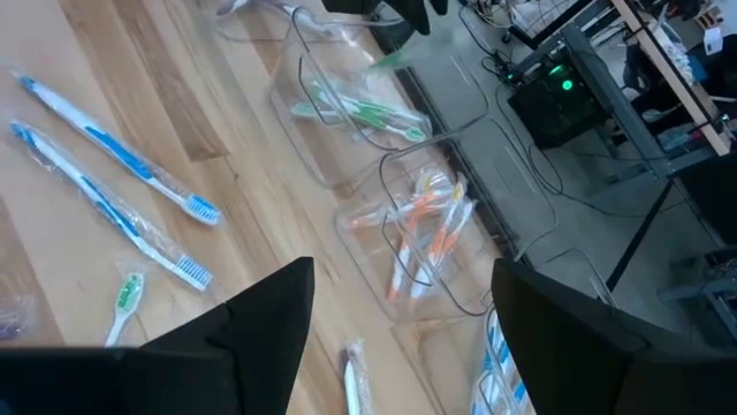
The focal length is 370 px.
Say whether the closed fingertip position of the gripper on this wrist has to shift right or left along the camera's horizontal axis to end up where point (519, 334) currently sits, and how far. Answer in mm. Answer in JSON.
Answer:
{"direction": "right", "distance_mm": 26}

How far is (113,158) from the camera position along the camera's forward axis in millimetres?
312

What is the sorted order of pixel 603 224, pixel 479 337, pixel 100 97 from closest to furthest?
pixel 100 97 → pixel 479 337 → pixel 603 224

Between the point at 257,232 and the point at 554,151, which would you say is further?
the point at 554,151

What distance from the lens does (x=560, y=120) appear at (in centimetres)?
270.5

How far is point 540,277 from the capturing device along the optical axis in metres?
0.091

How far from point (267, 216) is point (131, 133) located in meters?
0.139

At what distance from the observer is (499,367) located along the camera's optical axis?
0.450 m

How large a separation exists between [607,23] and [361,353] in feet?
10.913

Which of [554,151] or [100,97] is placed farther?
[554,151]

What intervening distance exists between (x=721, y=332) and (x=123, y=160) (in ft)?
12.791

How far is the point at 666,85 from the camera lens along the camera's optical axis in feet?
8.104

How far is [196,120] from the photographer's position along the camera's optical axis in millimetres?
369

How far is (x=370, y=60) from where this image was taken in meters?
0.574

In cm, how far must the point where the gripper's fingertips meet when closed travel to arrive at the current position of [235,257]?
26.3

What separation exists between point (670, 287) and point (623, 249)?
56.9cm

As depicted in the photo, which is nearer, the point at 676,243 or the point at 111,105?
the point at 111,105

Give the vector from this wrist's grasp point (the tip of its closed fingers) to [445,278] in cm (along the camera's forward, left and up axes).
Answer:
(36.3, -8.7, -6.9)

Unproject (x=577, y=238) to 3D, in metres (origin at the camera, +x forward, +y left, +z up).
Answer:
(2.589, -1.456, -0.202)

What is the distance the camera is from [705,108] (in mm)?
2336

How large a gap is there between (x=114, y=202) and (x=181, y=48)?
189 mm

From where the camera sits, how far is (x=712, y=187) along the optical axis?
3436 mm

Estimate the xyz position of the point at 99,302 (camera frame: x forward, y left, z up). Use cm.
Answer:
(26.8, 19.3, -6.7)

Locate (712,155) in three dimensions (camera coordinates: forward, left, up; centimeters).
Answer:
(237.7, -220.3, 34.4)

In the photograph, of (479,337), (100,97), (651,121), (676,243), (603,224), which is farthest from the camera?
(676,243)

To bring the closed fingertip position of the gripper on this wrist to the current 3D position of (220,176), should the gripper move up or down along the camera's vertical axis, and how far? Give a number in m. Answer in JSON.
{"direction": "up", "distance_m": 0.049}

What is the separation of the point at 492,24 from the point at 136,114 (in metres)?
3.568
